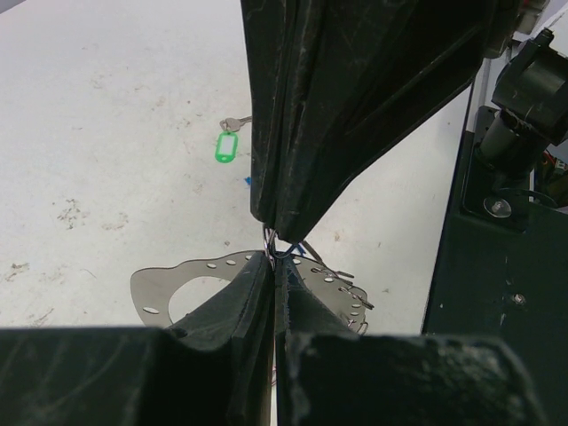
Operator: Am I to the right of the silver key, meaning I should slide left?
(1) No
(2) Yes
Robot: 2
Operator: distance from camera to the silver key?
(1) 95.7 centimetres
(2) 47.3 centimetres
Robot: 2
